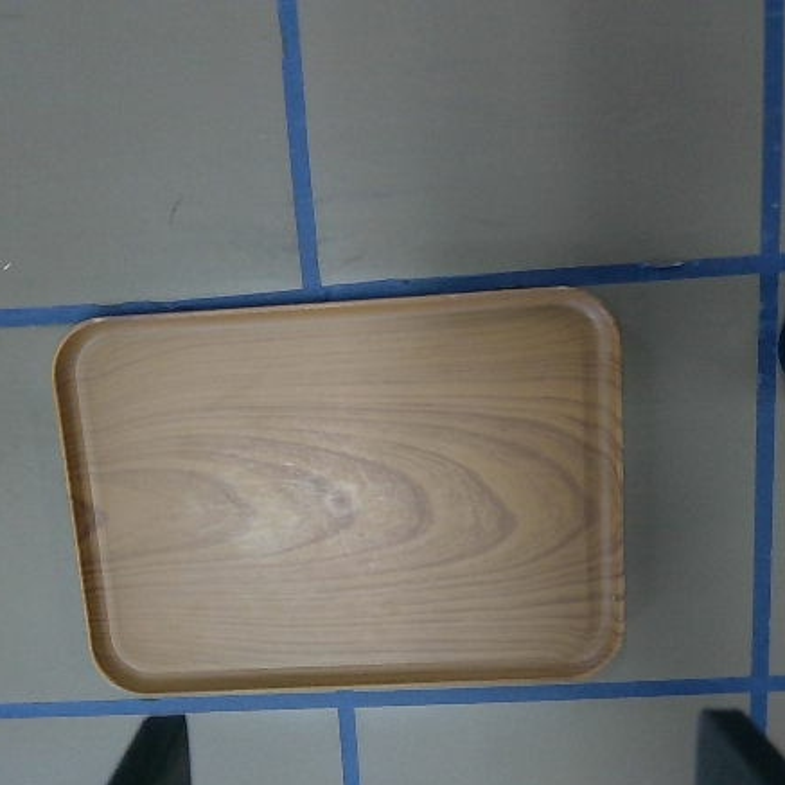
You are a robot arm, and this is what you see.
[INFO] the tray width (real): 30.9 cm.
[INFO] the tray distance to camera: 47.0 cm.
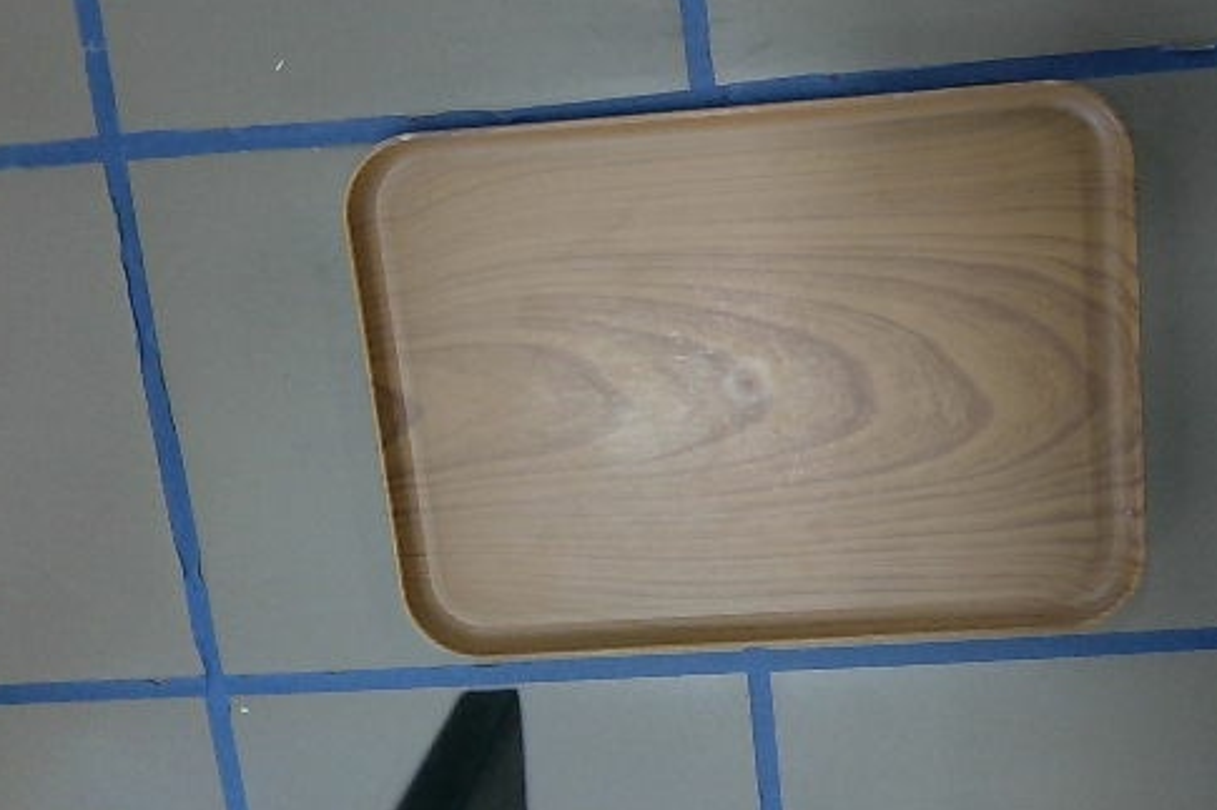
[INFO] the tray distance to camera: 47.1 cm.
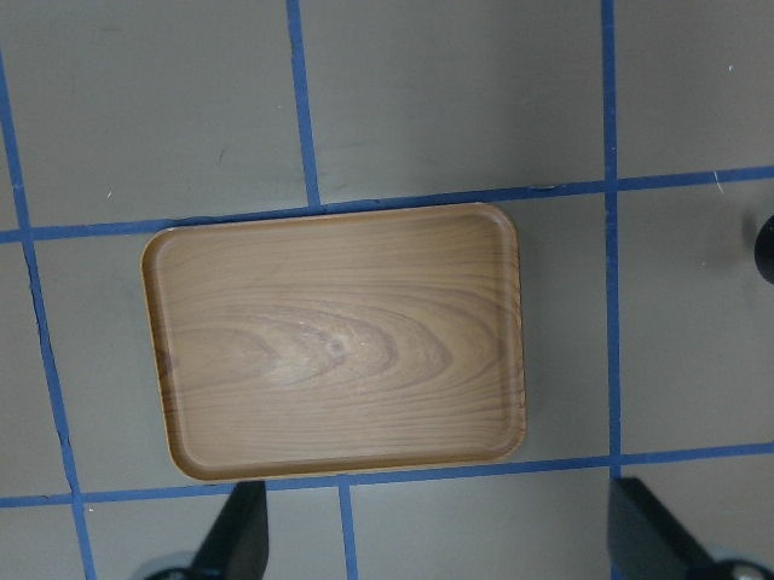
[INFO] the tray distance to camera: 47.5 cm.
